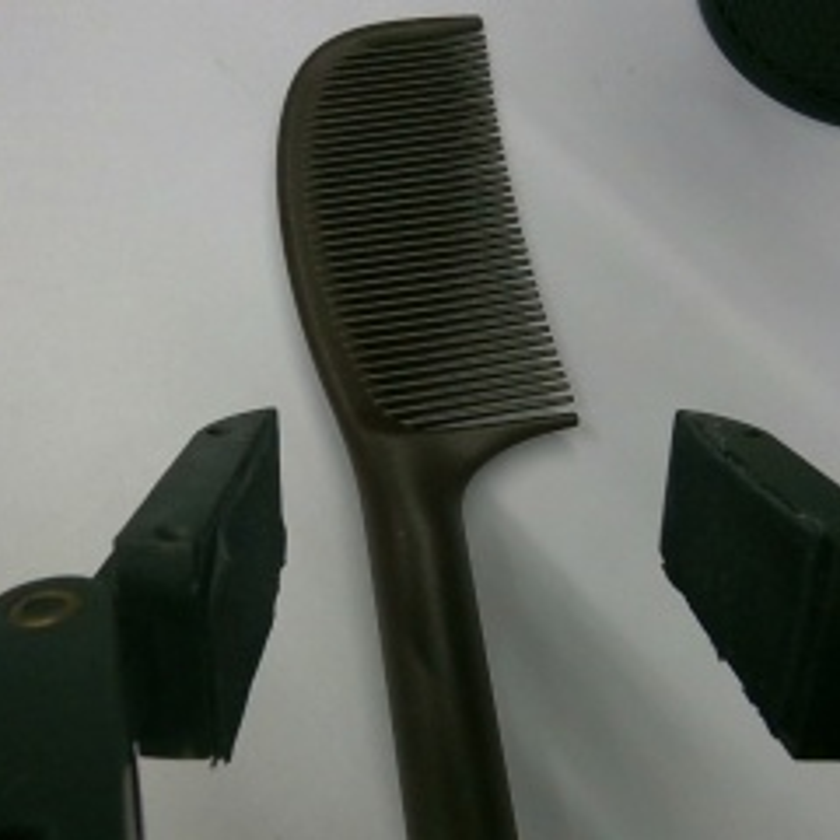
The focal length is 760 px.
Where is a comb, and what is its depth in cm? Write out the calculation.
Position in the image: (404, 246)
Opposite edges: (348, 450), (567, 404)
Size in pixels = √((567 − 348)² + (450 − 404)²) = 224 px
Real size ≈ 4.6 cm
Distance from the camera = focal length × real size / size in pixels = 760 × 4.6 / 224 = 15.6 cm
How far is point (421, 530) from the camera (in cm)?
14.8
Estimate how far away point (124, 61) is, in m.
0.187
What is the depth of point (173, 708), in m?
0.068
